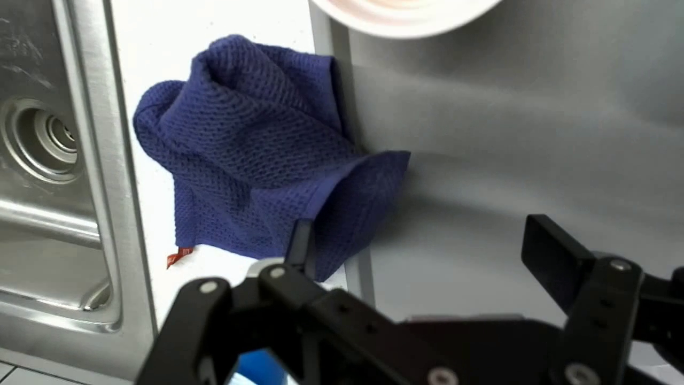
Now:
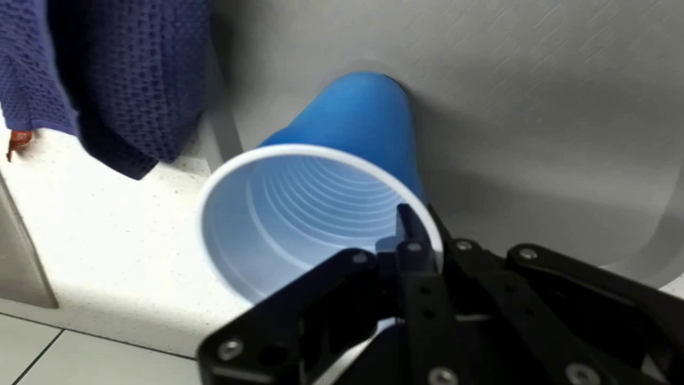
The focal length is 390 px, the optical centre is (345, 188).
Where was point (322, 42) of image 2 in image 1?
[451, 199]
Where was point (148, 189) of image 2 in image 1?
hidden
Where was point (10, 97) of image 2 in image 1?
[185, 223]
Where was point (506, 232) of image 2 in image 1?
hidden
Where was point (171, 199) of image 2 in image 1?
hidden
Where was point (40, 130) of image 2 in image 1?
[198, 246]
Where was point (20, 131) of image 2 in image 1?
[185, 248]
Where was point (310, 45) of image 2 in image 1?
[441, 200]
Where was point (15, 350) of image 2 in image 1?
out of view
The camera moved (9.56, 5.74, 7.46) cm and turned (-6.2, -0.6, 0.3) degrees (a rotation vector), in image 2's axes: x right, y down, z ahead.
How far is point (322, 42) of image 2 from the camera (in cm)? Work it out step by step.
In image 1: (451, 199)
Lens distortion: small
With the camera's turn undone = (451, 199) rotated by (6.2, 0.6, -0.3) degrees = (456, 156)
Shift in x = 456 - 322 = 134 px
Pixels from centre = 456 - 345 = 111 px
Depth = (focal length · move right - pixels from centre · move ahead) / shift = (390 · 9.56 - 111 · 7.46) / 134 = (3728.4 - 828.06) / 134 = 2900.34 / 134 = 21.6 cm
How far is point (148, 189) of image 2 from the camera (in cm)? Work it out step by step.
In image 1: hidden, so can't triangulate
Depth ≈ 30.6 cm
